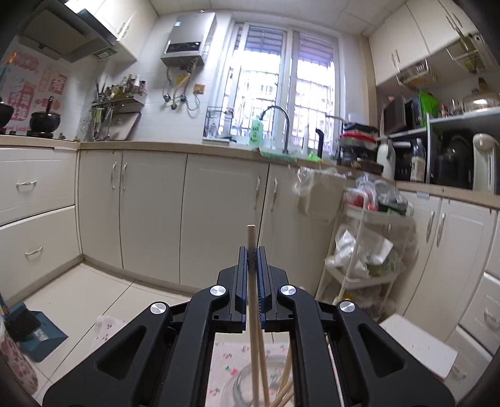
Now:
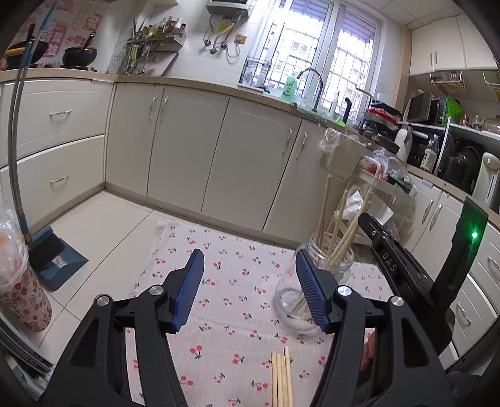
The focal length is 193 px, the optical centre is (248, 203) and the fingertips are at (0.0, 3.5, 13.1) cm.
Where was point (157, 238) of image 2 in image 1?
[96, 336]
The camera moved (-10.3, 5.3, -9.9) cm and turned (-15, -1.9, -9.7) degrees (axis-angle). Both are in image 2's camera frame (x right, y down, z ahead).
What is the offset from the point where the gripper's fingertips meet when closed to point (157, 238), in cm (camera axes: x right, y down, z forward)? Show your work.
In image 1: (96, 336)
Lens distortion: too large to triangulate
Depth ≈ 32.3 cm
Right of the camera ≈ -16.7 cm
Down from the camera ≈ 6.3 cm
From the fingertips = (right, down, depth) − fingertips = (-16.7, 6.3, 32.3) − (0.0, 3.5, 13.1) = (-16.7, 2.8, 19.2) cm
Between the fingers? no
